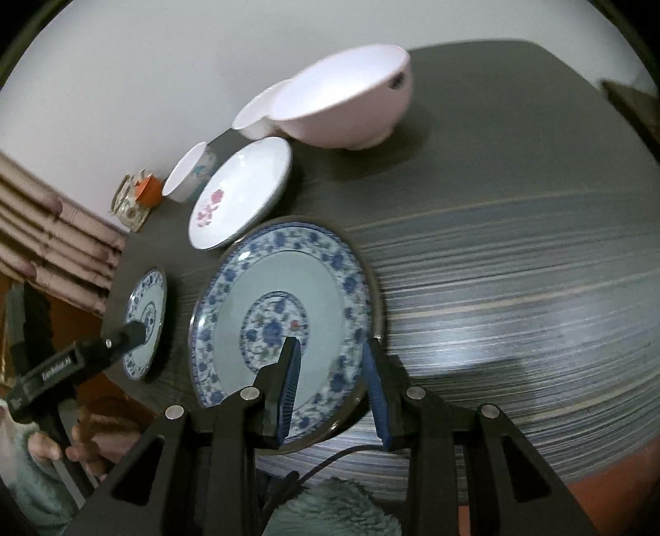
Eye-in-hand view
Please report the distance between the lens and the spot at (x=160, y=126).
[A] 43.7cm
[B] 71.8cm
[A]
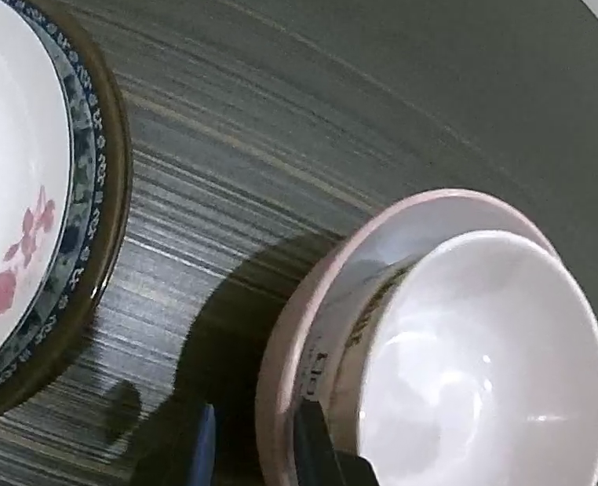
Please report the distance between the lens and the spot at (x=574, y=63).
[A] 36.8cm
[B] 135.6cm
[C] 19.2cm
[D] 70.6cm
[A]
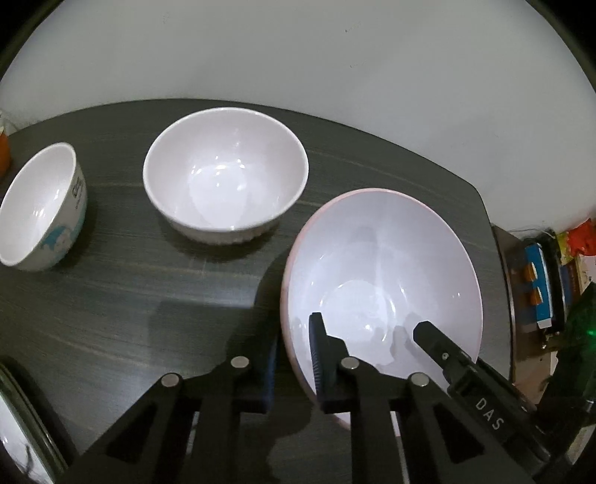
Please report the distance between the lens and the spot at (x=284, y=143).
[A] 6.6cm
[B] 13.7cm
[B]
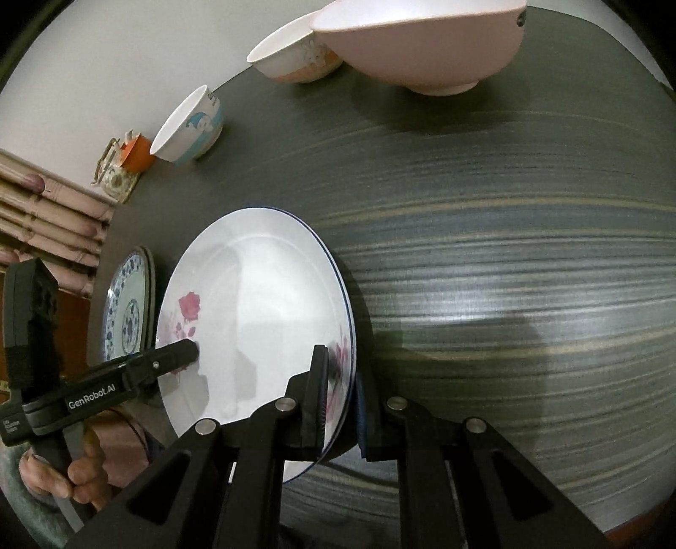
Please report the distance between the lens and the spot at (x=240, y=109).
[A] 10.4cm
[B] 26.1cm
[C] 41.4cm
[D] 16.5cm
[B]
